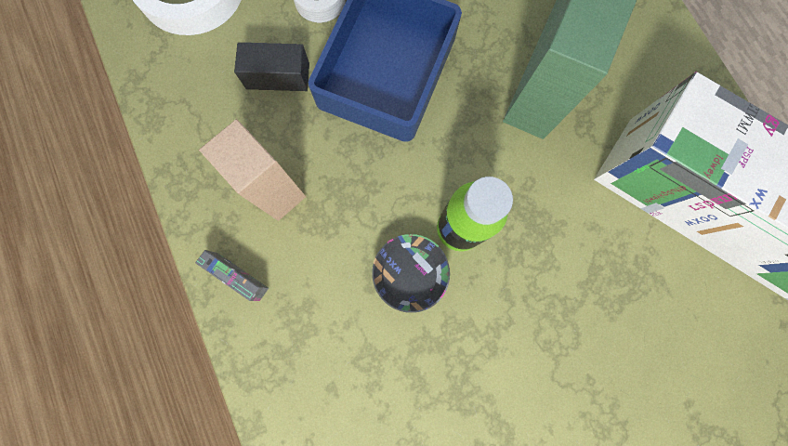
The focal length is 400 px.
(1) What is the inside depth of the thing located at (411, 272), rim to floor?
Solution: Approx. 19 millimetres
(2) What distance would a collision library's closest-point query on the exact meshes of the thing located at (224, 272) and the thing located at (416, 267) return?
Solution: Approx. 95 millimetres
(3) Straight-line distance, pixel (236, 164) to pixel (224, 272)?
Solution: Approx. 107 millimetres
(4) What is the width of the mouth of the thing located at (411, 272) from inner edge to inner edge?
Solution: Approx. 65 millimetres
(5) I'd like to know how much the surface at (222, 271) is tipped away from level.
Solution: Approx. 0 degrees
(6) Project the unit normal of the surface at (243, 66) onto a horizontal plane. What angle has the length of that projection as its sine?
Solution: Approx. 1 degree
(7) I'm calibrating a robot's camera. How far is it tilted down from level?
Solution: Approx. 80 degrees
